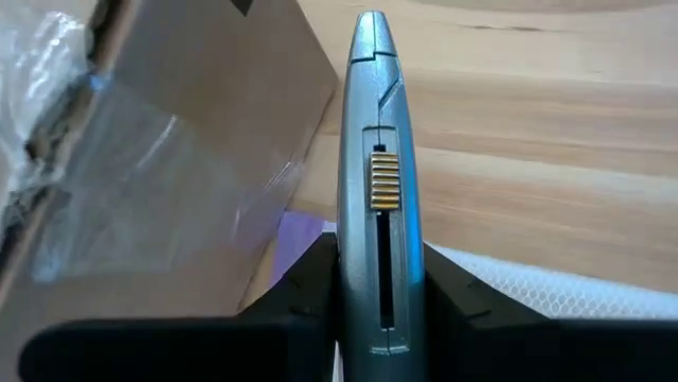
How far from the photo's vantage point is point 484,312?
0.197ft

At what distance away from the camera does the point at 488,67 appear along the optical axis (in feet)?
0.607

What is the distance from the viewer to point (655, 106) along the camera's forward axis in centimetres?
16.5

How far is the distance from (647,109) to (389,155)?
6.61 inches

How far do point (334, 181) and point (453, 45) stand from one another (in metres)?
0.101

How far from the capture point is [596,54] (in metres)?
0.173

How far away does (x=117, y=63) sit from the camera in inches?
3.27

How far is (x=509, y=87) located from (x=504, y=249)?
0.280 feet

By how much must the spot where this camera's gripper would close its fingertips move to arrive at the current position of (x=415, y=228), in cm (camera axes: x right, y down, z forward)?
(0.7, -1.0, -3.4)

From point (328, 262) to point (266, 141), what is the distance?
0.091m

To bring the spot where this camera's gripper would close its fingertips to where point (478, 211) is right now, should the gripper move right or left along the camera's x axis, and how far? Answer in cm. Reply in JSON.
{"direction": "right", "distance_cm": 6.3}

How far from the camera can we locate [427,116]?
19.0 cm

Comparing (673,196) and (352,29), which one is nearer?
(673,196)

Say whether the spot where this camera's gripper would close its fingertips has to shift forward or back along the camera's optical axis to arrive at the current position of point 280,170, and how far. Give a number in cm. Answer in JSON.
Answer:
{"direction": "forward", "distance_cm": 6.8}

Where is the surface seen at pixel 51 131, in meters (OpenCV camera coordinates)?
(-0.069, -0.014, 0.081)

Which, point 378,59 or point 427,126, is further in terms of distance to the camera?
point 427,126

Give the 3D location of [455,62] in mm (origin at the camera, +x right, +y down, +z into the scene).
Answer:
(65, -71, 189)

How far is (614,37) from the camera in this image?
172 millimetres

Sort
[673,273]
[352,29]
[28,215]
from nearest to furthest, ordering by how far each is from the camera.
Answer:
1. [28,215]
2. [673,273]
3. [352,29]

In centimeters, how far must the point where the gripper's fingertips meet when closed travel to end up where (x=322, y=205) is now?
9.1

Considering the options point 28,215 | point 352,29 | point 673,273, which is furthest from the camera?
point 352,29

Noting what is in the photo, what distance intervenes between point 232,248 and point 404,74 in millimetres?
132

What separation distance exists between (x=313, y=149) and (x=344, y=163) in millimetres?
124

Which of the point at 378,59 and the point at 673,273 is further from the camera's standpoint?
the point at 673,273

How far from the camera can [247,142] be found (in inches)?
5.63

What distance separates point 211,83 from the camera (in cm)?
11.3

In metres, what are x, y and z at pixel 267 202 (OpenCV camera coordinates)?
(-0.036, 0.006, 0.178)
